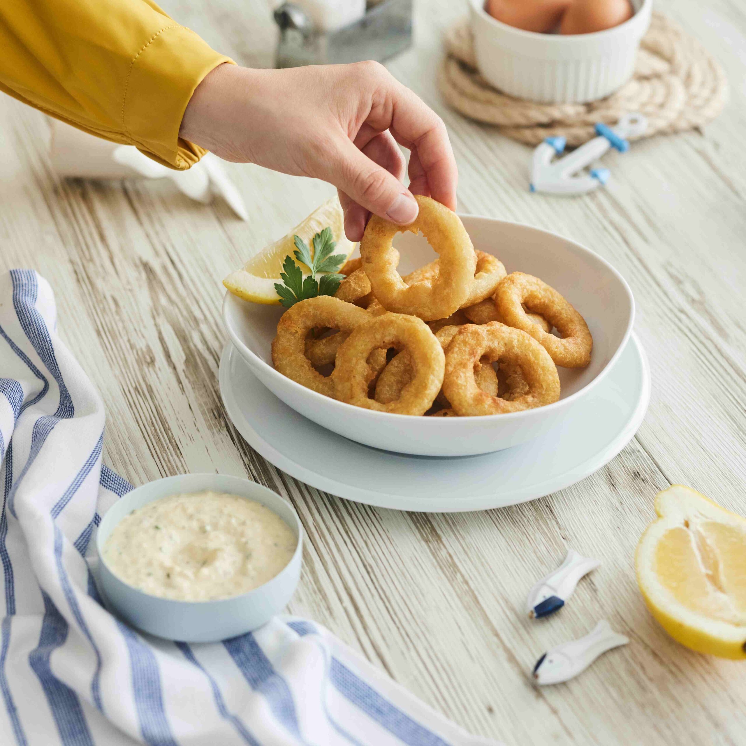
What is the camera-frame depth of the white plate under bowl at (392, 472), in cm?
71.0
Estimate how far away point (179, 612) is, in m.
0.631
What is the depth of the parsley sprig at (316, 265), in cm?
76.3
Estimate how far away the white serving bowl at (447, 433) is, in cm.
74.7
